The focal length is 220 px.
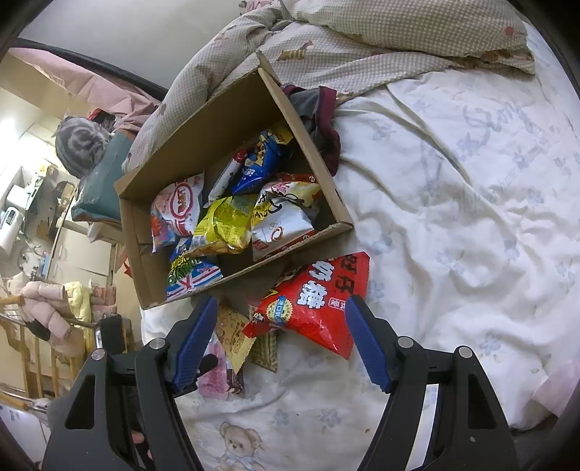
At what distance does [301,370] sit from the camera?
0.204 m

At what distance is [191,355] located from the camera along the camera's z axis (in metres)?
0.077

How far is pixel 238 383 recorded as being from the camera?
0.227 meters

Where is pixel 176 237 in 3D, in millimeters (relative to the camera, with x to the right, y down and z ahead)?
(-147, -5, 291)

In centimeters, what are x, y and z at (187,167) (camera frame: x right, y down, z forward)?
(-13.7, -10.9, 29.7)

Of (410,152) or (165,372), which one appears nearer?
(165,372)

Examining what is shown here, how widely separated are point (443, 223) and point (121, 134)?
1033 millimetres

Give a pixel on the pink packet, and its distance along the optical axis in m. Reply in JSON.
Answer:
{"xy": [214, 380], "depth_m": 0.255}

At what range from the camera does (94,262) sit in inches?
75.96

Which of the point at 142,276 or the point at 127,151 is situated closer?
the point at 142,276

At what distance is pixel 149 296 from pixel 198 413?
19.3 centimetres

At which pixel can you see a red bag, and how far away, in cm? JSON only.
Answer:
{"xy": [315, 301], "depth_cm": 16.1}

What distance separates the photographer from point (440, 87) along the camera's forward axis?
190 millimetres

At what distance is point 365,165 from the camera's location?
23.2 cm

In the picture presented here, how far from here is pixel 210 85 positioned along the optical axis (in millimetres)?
411

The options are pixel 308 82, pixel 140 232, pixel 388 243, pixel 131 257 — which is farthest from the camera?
pixel 308 82

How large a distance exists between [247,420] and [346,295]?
0.207 metres

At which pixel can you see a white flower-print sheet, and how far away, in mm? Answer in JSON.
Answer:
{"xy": [452, 217], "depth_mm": 159}

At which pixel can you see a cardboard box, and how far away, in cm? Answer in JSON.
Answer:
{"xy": [307, 145], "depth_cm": 18.2}

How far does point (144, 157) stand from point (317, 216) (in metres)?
0.498

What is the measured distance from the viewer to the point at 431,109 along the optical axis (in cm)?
19.4

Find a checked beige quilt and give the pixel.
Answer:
(362,36)
